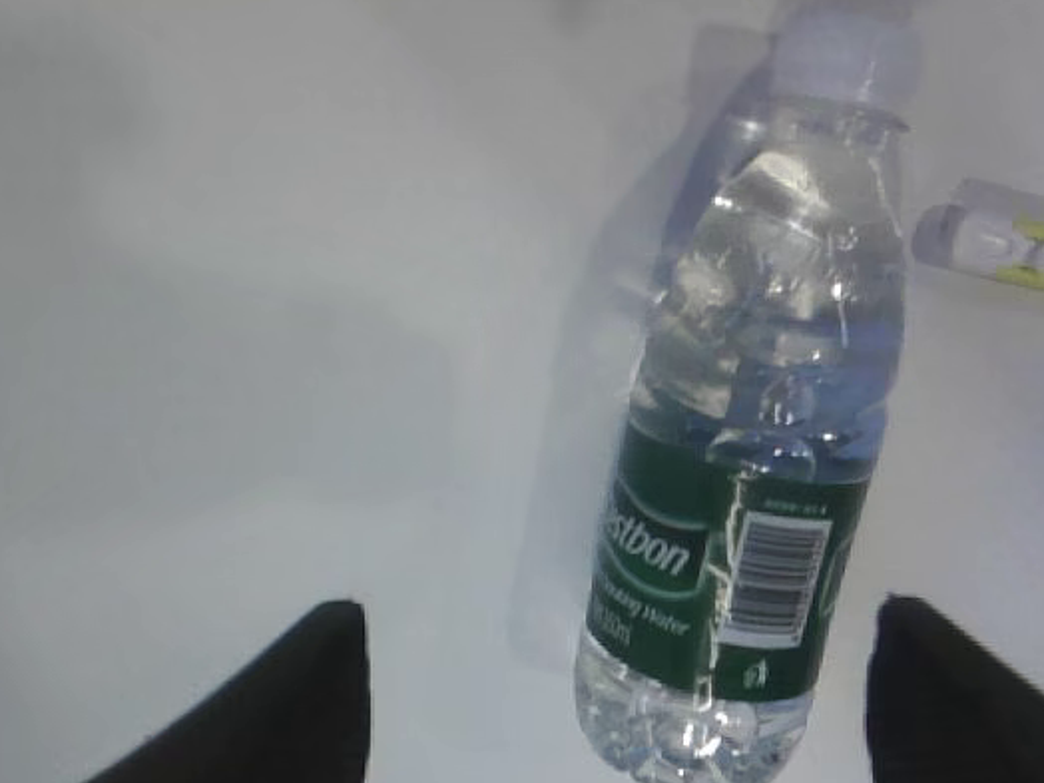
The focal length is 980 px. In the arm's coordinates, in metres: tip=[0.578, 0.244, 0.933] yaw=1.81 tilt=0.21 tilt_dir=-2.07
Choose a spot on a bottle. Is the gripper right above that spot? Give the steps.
Bottle: pixel (754, 429)
Spot straight below the gripper: (682, 451)
Gap right in the image ≈ 0.016 m
Gap up in the image ≈ 0.005 m
Image right, in the arm's axes = (cos(yaw), sin(yaw)) = (cos(1.81), sin(1.81)) = (-0.237, 0.972)
Image up, in the arm's axes = (-sin(yaw), cos(yaw)) = (-0.972, -0.237)
Move = gap right × image right + gap up × image up = 0.016 × (-0.237, 0.972) + 0.005 × (-0.972, -0.237) = (-0.009, 0.014) m
New position = tip + move = (0.578, 0.244) + (-0.009, 0.014) = (0.569, 0.258) m
Distance to move = √((-0.009)² + 0.014²) = 0.017 m
Lined up (within 0.02 m)? 0.017 < 0.02, so yes
